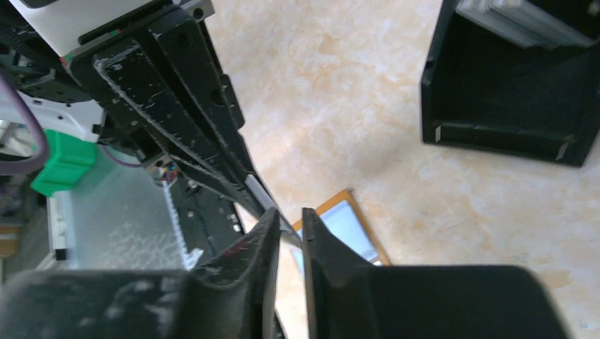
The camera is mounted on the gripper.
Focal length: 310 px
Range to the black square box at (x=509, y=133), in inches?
The depth is 9.5 inches.
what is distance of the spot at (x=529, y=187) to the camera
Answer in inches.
Looks like 10.5 inches.
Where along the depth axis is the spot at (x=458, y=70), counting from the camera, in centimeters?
Its depth is about 30.7 centimeters.
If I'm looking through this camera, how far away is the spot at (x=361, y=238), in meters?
0.333 meters from the camera.
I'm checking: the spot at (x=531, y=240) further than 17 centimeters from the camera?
yes
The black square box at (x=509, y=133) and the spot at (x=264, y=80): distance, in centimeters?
I get 33.5 centimeters.
